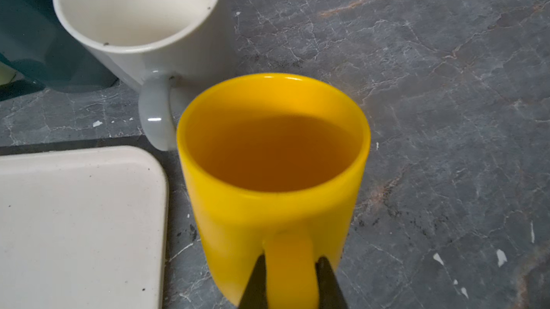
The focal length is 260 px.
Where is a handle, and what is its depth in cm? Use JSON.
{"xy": [292, 288], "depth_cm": 6.2}
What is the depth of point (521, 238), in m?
0.198
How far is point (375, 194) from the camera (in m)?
0.203
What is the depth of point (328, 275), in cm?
6.8
